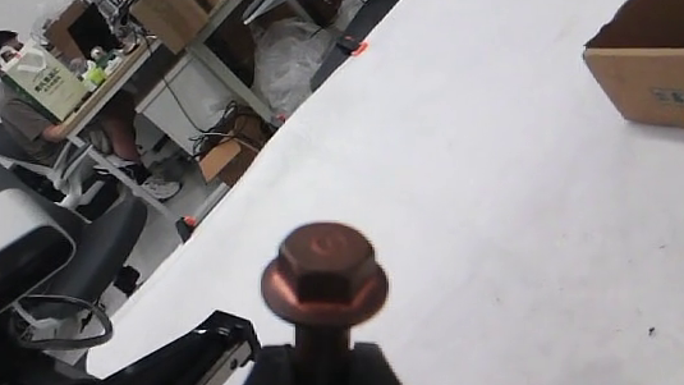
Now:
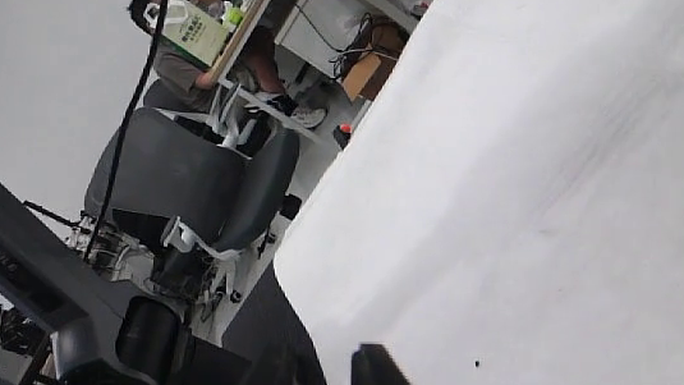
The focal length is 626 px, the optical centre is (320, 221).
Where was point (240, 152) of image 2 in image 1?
[80, 214]
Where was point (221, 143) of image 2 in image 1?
[60, 202]
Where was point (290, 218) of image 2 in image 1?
[125, 292]
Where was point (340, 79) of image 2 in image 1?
[199, 158]
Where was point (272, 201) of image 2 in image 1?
[107, 271]
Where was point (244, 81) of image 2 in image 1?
[97, 141]
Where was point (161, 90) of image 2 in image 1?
[1, 135]
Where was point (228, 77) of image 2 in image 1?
[80, 135]
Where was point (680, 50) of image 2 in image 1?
[492, 220]
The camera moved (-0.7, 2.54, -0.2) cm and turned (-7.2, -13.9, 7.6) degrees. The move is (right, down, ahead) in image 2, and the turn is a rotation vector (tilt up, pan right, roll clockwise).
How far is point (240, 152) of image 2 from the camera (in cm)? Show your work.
In image 1: (80, 214)
Lens distortion: small
With the camera's turn undone = (80, 214) rotated by (7.2, 13.9, -7.6) degrees = (237, 158)
Shift in y = 158 - 152 = 6 px, too small to triangulate
Estimated depth: about 292.7 cm
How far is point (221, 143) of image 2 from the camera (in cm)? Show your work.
In image 1: (60, 202)
Lens distortion: small
With the camera's turn undone = (60, 202) rotated by (7.2, 13.9, -7.6) degrees = (218, 149)
Shift in y = 149 - 143 = 6 px, too small to triangulate
Estimated depth: about 293.6 cm
